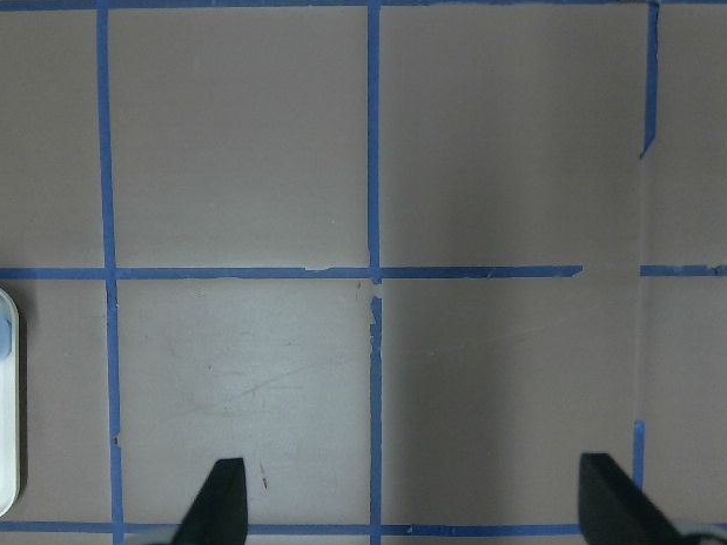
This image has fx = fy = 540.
**Question:** What's the distance from my viewpoint to the spot at pixel <592, 388>? Reply in plain English.
**Answer:** 493 millimeters.

**Question:** So how far away from us is the spot at pixel <357, 100> in this picture? Reply in plain English.
**Answer:** Its depth is about 482 millimeters.

**Question:** is the camera less than 200 millimeters away from the spot at pixel <563, 170>
**Answer:** No.

**Question:** Find the depth of the spot at pixel <428, 183>. Reply in plain English.
**Answer:** It's roughly 485 millimeters from the lens.

**Question:** How far is the spot at pixel <655, 325> from me, looking through this camera? Reply in plain English.
**Answer:** Roughly 488 millimeters.

**Question:** What is the depth value of the spot at pixel <135, 154>? Reply in plain English.
**Answer:** I'd estimate 489 millimeters.

